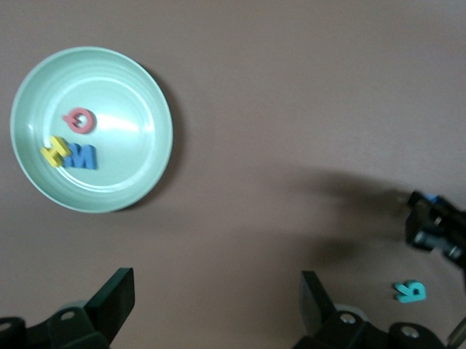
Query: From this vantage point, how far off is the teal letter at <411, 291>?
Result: approximately 36.8 centimeters
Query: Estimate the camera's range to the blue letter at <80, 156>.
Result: approximately 35.7 centimeters
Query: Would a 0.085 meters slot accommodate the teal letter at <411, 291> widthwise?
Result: yes
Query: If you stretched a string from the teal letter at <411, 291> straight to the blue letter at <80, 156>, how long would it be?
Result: approximately 46.4 centimeters
